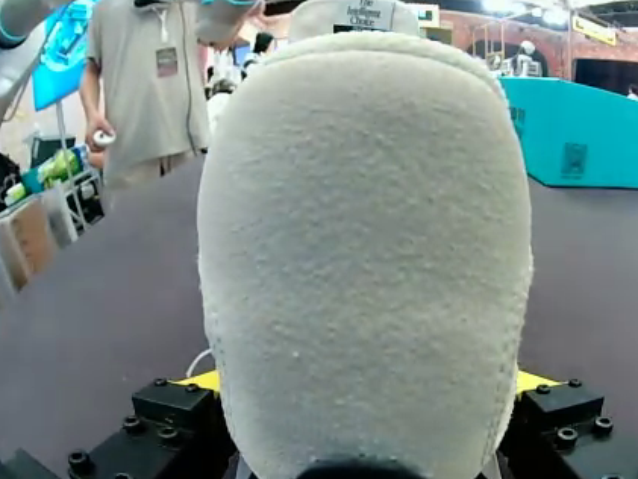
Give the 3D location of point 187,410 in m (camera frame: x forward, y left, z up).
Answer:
(0.065, 0.034, -0.041)

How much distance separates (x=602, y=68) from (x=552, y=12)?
4.874ft

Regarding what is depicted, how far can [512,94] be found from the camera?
378mm

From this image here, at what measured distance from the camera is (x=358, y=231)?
0.049m

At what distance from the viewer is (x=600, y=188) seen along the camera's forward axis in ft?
1.013

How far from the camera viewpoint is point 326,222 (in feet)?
0.165

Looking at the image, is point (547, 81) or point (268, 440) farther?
point (547, 81)

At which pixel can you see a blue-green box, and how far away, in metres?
[590, 135], 0.281 metres

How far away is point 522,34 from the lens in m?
4.131

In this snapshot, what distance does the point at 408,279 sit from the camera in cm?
4.9

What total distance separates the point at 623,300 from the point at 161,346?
296 mm

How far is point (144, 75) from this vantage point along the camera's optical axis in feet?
2.643

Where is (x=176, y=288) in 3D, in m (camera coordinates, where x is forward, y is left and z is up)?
(0.224, 0.109, -0.036)

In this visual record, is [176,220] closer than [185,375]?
No

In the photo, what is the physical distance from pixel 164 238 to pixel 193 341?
0.586ft

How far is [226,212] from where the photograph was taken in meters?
0.056

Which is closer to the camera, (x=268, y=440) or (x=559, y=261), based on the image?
(x=268, y=440)

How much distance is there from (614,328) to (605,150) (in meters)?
0.318
